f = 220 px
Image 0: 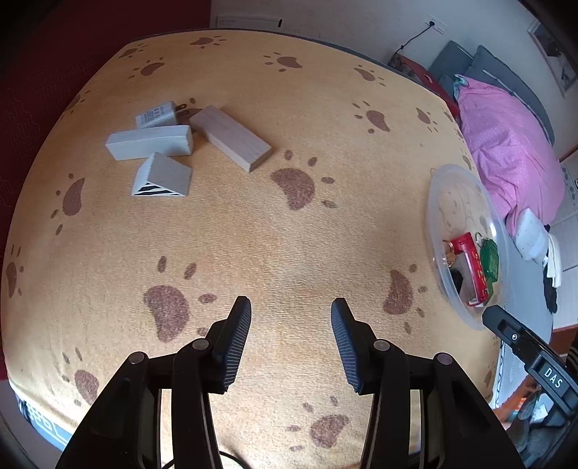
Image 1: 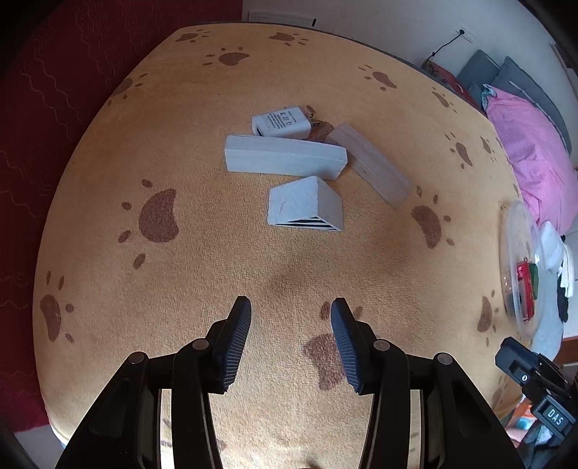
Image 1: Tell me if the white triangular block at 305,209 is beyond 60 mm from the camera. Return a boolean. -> true
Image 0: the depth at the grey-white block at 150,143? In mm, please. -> 160 mm, roughly.
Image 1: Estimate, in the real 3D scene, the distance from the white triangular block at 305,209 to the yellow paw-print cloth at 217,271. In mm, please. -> Around 74 mm.
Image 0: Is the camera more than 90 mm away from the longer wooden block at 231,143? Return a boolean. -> true
